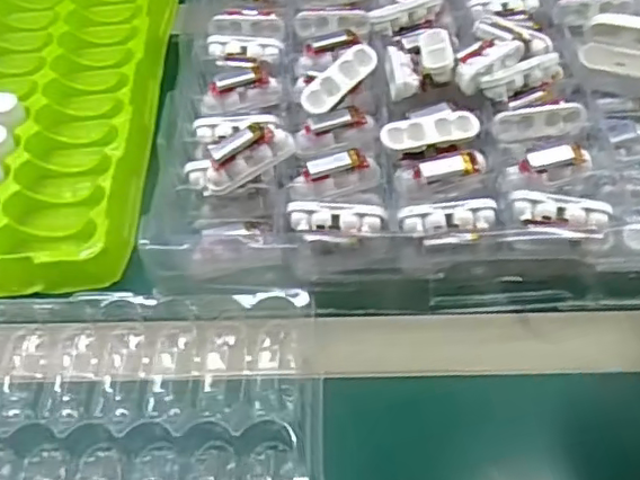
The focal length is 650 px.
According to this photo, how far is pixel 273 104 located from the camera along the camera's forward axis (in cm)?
48.5

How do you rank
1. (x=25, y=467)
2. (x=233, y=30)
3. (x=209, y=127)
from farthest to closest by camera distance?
(x=233, y=30) → (x=209, y=127) → (x=25, y=467)

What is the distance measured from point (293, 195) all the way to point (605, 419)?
0.249 m

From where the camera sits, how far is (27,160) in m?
0.480

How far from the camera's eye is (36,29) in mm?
592

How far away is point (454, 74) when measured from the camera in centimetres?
44.6

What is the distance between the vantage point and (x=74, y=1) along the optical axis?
0.599 metres

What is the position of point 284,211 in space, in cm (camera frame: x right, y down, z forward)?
(-2.3, -1.8, 41.5)

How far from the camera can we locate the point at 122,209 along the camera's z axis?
1.513ft

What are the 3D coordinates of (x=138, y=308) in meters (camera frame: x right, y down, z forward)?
(-0.110, 0.041, 0.391)

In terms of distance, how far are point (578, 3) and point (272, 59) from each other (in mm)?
252

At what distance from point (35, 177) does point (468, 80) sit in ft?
1.047

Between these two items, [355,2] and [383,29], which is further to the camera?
[355,2]

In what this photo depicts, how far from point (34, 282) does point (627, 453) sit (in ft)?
1.302

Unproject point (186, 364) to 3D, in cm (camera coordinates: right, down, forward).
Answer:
(-8.0, 7.5, 38.8)

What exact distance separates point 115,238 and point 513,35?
1.044 ft

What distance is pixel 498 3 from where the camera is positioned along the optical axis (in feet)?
1.742

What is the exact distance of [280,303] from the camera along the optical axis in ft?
1.247

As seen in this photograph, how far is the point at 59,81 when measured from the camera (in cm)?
53.4

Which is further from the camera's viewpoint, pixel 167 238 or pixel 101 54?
pixel 101 54

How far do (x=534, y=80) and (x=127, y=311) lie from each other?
310 millimetres

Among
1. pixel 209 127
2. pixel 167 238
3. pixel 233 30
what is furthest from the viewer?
pixel 233 30

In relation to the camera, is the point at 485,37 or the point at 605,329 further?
the point at 485,37
